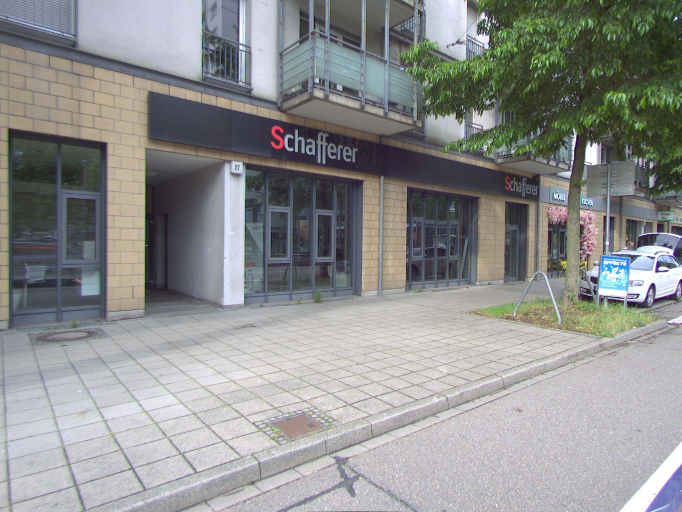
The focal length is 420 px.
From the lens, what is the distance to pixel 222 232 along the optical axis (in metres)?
8.92

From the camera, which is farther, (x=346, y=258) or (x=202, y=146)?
(x=346, y=258)

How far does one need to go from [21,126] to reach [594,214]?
70.7ft

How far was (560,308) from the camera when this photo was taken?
8766 millimetres

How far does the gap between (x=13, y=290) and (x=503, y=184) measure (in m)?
13.9

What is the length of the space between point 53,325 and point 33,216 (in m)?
3.48

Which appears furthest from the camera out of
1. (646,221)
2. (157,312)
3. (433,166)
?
(646,221)

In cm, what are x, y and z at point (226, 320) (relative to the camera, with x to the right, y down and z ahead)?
(-205, 111, 769)

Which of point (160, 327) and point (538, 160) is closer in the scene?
point (160, 327)

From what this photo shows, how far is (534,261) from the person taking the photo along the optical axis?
16.7 m

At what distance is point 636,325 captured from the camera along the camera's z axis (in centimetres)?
780

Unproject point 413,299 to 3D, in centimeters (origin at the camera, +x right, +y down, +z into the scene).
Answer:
(184, 106, 1059)

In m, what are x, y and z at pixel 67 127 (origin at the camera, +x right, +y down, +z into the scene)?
(-4.43, -2.01, 7.05)

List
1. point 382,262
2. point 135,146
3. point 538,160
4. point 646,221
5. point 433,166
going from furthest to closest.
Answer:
point 646,221
point 538,160
point 433,166
point 382,262
point 135,146

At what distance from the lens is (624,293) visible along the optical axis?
925cm

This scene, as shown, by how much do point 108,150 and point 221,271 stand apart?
2965 millimetres

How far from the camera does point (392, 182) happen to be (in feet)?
38.3

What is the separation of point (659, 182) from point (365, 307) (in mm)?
21189

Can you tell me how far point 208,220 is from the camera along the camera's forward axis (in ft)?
31.2

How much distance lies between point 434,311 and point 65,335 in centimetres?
646

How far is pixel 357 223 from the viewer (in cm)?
1138

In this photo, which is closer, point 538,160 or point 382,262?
point 382,262

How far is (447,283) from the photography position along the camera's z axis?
13917 millimetres
